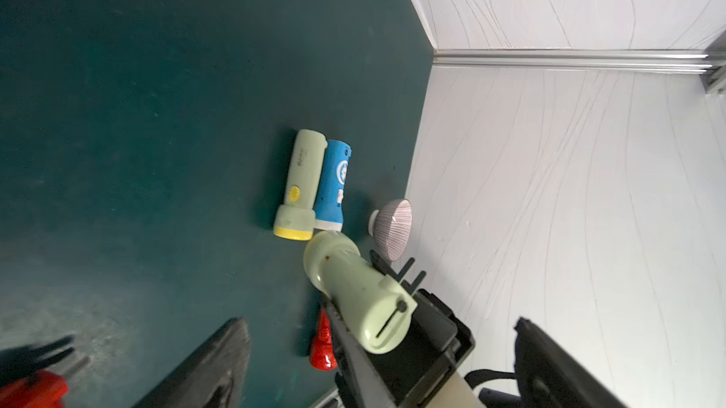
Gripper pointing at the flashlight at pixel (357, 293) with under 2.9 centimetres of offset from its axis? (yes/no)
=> no
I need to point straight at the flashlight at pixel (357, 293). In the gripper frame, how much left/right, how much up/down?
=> 1.6 centimetres to the left and 6.8 centimetres down
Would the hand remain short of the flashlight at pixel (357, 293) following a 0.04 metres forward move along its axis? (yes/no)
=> yes
